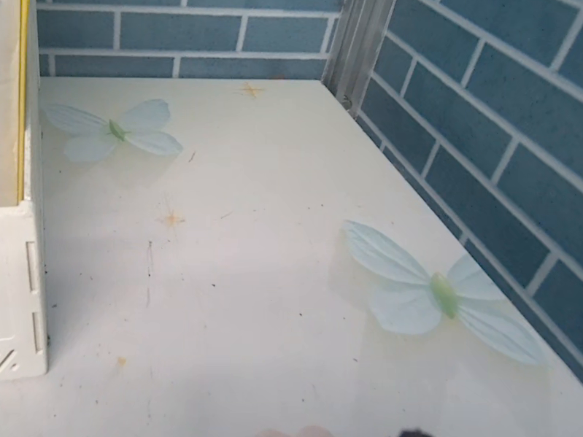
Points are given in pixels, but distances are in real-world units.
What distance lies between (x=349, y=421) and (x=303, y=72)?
0.379 m

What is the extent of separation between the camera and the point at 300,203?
369mm

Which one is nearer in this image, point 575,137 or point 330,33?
point 575,137

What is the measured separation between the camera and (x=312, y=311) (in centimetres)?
29.6

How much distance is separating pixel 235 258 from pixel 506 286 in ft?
0.724

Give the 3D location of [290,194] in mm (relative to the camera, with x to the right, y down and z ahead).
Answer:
(-4, -17, 373)

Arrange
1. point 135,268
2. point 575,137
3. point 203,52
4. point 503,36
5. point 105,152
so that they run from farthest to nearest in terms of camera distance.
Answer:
point 203,52 > point 503,36 > point 575,137 > point 105,152 > point 135,268

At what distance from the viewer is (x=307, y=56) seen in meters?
0.541

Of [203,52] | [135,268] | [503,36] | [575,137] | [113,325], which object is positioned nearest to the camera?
[113,325]

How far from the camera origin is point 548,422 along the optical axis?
292mm

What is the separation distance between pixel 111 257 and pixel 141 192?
0.064m

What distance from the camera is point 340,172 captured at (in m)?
0.415

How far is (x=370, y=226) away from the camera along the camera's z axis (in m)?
0.373

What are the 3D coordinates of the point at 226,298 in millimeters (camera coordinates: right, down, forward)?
(-37, 42, 281)

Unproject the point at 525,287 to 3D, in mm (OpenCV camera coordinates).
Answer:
(154, 43, 418)

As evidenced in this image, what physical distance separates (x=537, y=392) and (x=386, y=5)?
0.339m

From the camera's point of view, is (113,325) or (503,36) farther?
(503,36)

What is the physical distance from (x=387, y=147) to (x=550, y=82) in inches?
6.25

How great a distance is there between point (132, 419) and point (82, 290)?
72mm

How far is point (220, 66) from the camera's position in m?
0.506

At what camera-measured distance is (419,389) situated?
28.1cm

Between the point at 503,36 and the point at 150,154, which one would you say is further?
the point at 503,36

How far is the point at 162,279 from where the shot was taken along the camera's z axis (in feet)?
0.901
